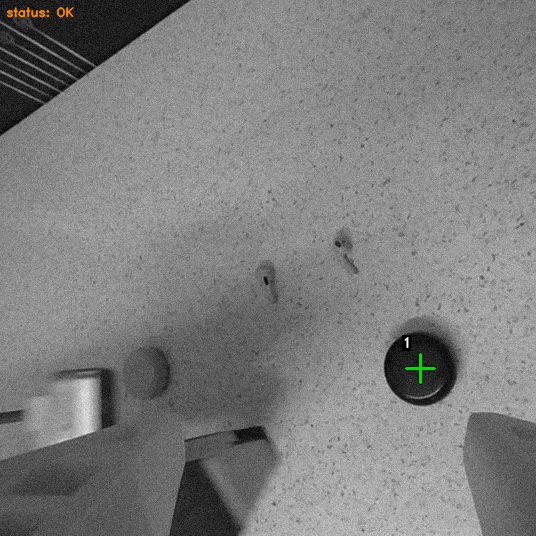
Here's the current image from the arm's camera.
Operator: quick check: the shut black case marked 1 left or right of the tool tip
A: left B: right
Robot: B
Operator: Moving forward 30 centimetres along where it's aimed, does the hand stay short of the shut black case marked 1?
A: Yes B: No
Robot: B
